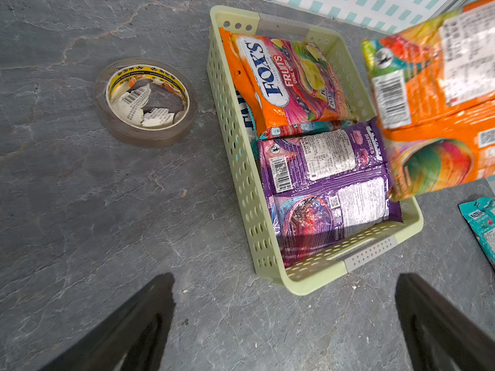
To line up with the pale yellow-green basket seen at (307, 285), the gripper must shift right.
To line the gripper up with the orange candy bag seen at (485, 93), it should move 13.3 cm right and 5.5 cm up.
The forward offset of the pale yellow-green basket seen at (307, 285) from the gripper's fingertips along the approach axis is 6.3 cm.
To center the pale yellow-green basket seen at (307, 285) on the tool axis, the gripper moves 2.0 cm right and 8.5 cm down.
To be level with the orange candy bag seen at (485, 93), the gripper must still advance 9.0 cm.
